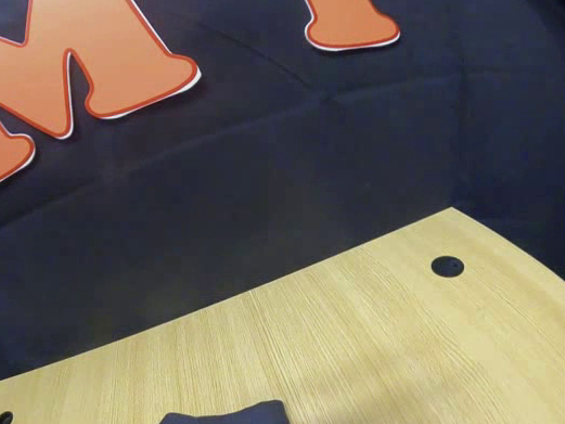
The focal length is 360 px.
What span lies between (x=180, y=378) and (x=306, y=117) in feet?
1.526

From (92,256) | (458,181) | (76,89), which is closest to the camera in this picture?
(76,89)

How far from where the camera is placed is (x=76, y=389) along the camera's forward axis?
45.2 cm

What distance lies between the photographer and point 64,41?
1.053 feet

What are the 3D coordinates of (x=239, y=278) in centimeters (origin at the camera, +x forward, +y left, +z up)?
(59.0, 7.4, -12.9)

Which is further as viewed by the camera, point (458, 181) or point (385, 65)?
point (458, 181)

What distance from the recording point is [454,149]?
611 millimetres

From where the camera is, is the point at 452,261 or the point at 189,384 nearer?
the point at 189,384

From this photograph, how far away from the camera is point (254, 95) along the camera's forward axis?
1.445ft

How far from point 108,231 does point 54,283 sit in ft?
0.527

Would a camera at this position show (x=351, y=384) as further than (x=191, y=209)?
No

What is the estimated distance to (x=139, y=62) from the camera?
370 millimetres

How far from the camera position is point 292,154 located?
50.2cm

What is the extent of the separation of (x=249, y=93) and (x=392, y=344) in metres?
0.405

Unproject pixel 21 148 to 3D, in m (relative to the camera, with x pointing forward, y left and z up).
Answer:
(0.368, 0.332, 0.121)

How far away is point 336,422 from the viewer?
318 mm

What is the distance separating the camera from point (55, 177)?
406 mm

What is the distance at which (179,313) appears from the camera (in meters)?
0.592

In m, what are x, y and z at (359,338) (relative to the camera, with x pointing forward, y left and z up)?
(0.441, -0.113, -0.186)

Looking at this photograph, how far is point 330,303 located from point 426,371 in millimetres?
208

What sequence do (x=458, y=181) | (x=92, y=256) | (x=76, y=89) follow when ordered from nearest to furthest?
(x=76, y=89) → (x=92, y=256) → (x=458, y=181)

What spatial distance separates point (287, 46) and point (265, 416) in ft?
1.673

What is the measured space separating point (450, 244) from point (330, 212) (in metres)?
0.237
